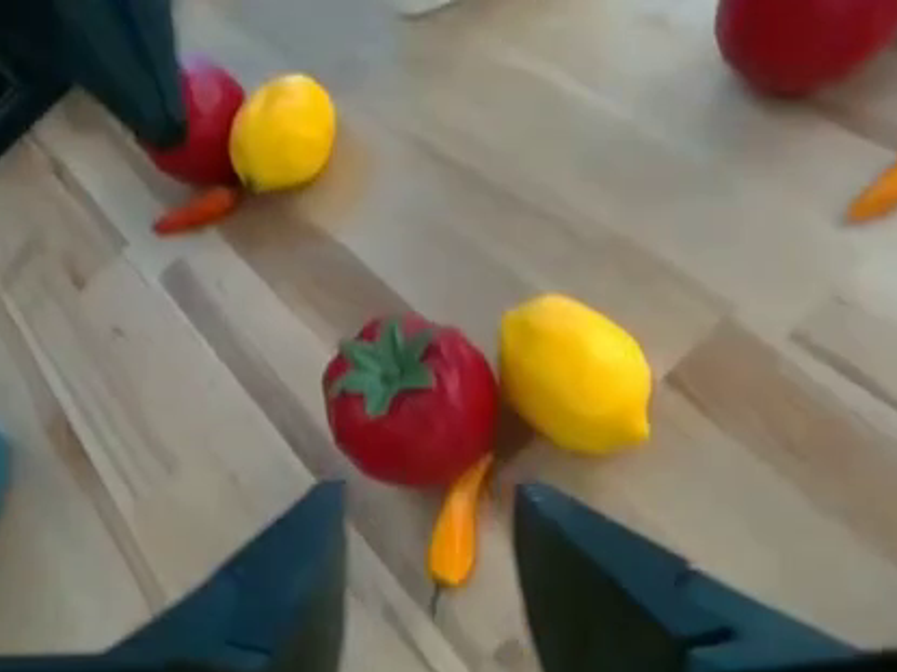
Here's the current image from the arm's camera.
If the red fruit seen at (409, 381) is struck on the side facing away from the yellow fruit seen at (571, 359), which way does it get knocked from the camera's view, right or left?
right
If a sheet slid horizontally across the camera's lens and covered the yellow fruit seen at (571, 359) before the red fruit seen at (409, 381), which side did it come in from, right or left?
right
